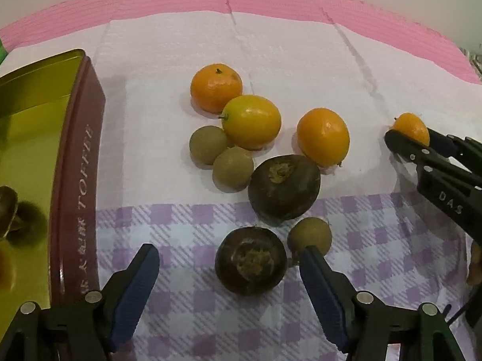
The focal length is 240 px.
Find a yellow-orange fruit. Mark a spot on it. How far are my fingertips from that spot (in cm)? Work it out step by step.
Where the fingertips would meet: pixel (227, 247), depth ~ 13.1 cm
Yellow-orange fruit: pixel (252, 121), depth ~ 14.4 cm
Forward = object depth - fingertip depth = 14.4 - 13.1 = 1.3 cm
Right of the fingertips ~ 1.5 cm
Down from the fingertips ~ -7.3 cm
Straight-line distance = sqrt(forward**2 + right**2 + down**2) = sqrt(1.3**2 + 1.5**2 + (-7.3)**2) = 7.6 cm
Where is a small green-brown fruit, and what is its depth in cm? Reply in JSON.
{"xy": [310, 235], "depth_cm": 12.7}
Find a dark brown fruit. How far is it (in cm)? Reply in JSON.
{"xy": [250, 259], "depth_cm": 11.8}
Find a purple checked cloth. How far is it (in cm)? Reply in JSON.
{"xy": [212, 343], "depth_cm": 11.5}
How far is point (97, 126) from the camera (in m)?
0.159
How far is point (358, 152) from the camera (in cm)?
17.8
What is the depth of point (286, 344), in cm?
11.9
